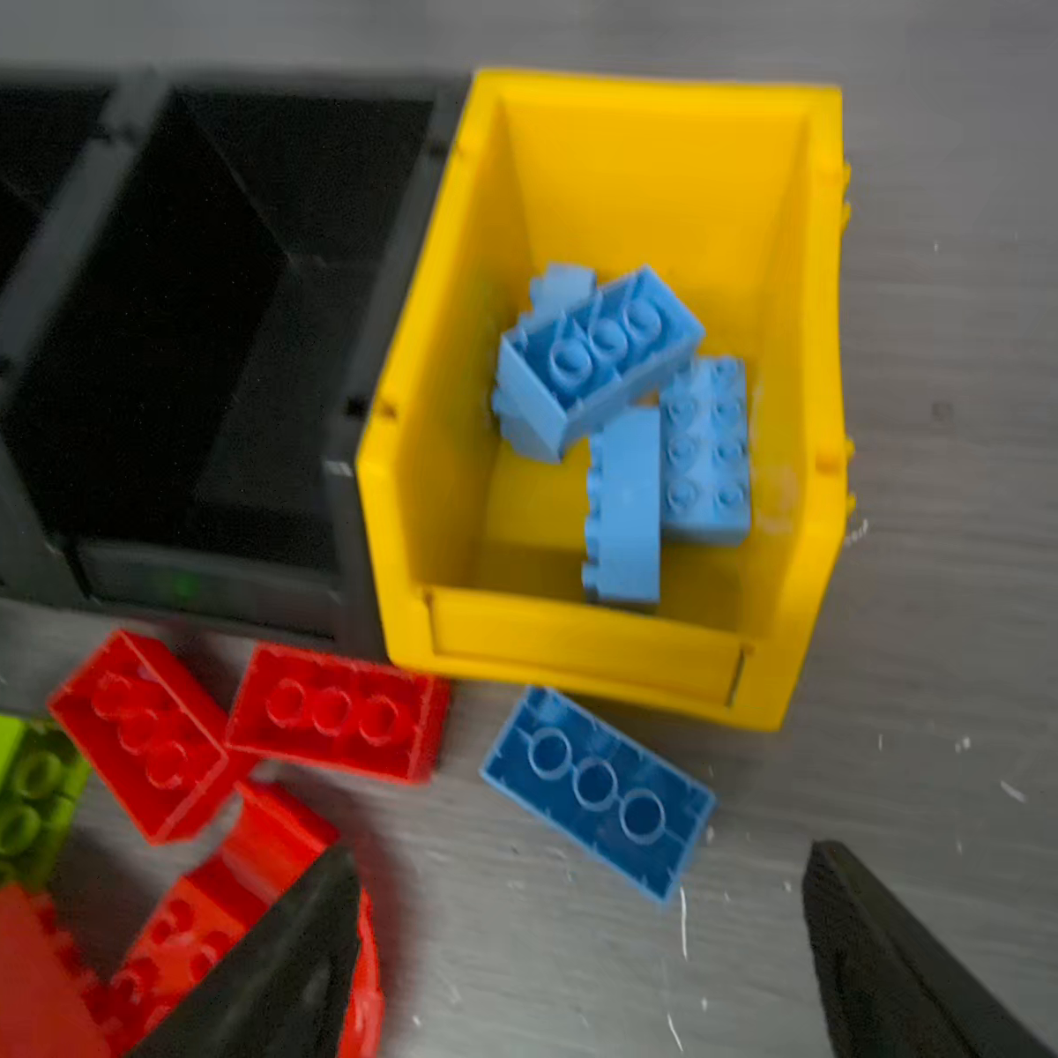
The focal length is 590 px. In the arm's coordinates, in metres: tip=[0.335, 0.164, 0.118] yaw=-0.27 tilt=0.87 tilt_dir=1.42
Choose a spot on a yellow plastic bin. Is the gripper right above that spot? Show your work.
Yellow plastic bin: pixel (690, 178)
Where the gripper would land: (622, 837)
Error right in the picture ~ 0.033 m
Error up in the picture ~ 0.197 m
Picture right, in the arm's axes = (cos(yaw), sin(yaw)) = (cos(-0.27), sin(-0.27)) = (0.964, -0.267)
Picture up, in the arm's axes = (-sin(yaw), cos(yaw)) = (0.267, 0.964)
Move = error right * picture right + error up * picture up = 0.033 * (0.964, -0.267) + 0.197 * (0.267, 0.964) = (0.084, 0.181) m
Goal = tip + move = (0.335, 0.164) + (0.084, 0.181) = (0.419, 0.345) m
Length of the move = sqrt(0.084**2 + 0.181**2) = 0.200 m
Lined up (within 0.02 m)? 0.200 >= 0.02, so no
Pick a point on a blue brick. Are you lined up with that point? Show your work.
Blue brick: pixel (567, 765)
Where the gripper would land: (622, 837)
Error right in the picture ~ -0.016 m
Error up in the picture ~ 0.019 m
Picture right, in the arm's axes = (cos(yaw), sin(yaw)) = (cos(-0.27), sin(-0.27)) = (0.964, -0.267)
Picture up, in the arm's axes = (-sin(yaw), cos(yaw)) = (0.267, 0.964)
Move = error right * picture right + error up * picture up = -0.016 * (0.964, -0.267) + 0.019 * (0.267, 0.964) = (-0.010, 0.023) m
Goal = tip + move = (0.335, 0.164) + (-0.010, 0.023) = (0.325, 0.187) m
Length of the move = sqrt((-0.010)**2 + 0.023**2) = 0.025 m
Lined up (within 0.02 m)? 0.025 >= 0.02, so no
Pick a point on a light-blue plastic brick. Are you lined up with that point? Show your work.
Light-blue plastic brick: pixel (579, 365)
Where the gripper would land: (622, 837)
Error right in the picture ~ -0.008 m
Error up in the picture ~ 0.130 m
Picture right, in the arm's axes = (cos(yaw), sin(yaw)) = (cos(-0.27), sin(-0.27)) = (0.964, -0.267)
Picture up, in the arm's axes = (-sin(yaw), cos(yaw)) = (0.267, 0.964)
Move = error right * picture right + error up * picture up = -0.008 * (0.964, -0.267) + 0.130 * (0.267, 0.964) = (0.027, 0.127) m
Goal = tip + move = (0.335, 0.164) + (0.027, 0.127) = (0.362, 0.291) m
Length of the move = sqrt(0.027**2 + 0.127**2) = 0.130 m
Lined up (within 0.02 m)? 0.130 >= 0.02, so no
